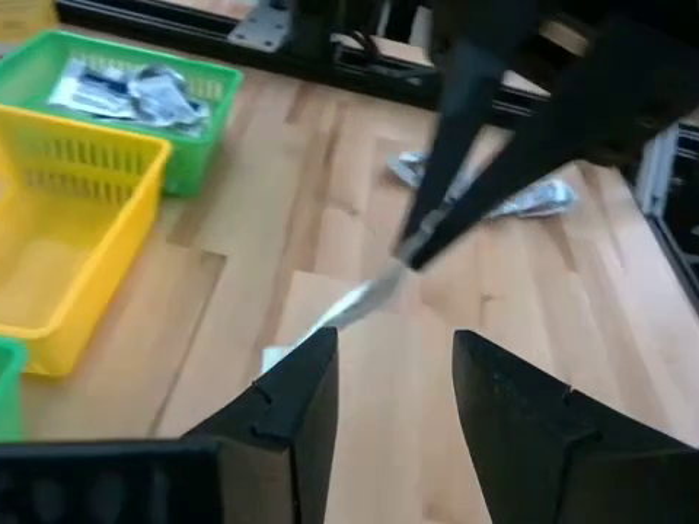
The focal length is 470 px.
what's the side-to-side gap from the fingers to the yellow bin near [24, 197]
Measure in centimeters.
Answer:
Left by 22.7 centimeters
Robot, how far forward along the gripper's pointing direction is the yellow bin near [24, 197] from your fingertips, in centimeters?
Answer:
About 20.3 centimeters
